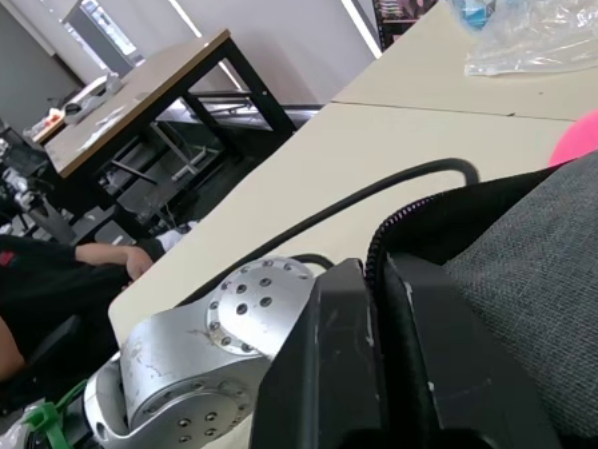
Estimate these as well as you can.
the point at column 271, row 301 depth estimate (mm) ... 234
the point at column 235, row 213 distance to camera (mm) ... 641
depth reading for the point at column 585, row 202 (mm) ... 107
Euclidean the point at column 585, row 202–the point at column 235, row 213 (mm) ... 552
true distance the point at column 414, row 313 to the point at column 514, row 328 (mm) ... 28
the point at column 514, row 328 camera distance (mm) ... 88
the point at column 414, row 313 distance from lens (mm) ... 71
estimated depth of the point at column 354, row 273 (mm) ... 86
